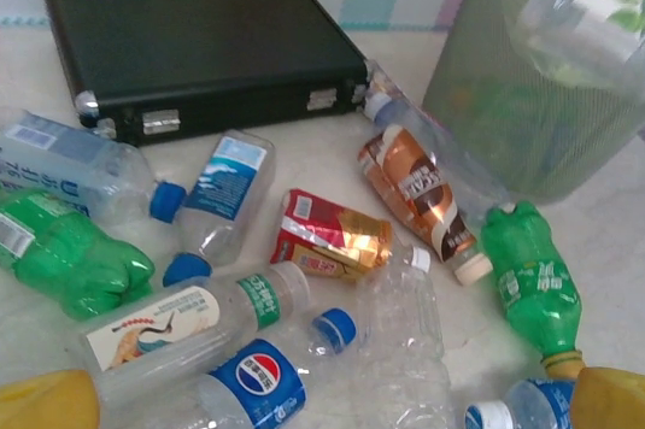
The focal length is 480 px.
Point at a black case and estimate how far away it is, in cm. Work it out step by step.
Location: (169, 58)
Opposite edges: (63, 62), (363, 61)
Size in the image = √((363 − 63)² + (62 − 61)²) = 300 px
Actual size ≈ 29.0 cm
Distance = focal length × actual size / size in the image = 480 × 29.0 / 300 = 46.4 cm
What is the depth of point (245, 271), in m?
0.391
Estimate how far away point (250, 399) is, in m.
0.274
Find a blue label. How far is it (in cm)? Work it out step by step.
Location: (259, 375)
Opposite edges: (237, 353), (286, 419)
Size in the image = √((286 − 237)² + (419 − 353)²) = 82 px
Actual size ≈ 5.0 cm
Distance = focal length × actual size / size in the image = 480 × 5.0 / 82 = 29.3 cm
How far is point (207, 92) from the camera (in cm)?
43.2
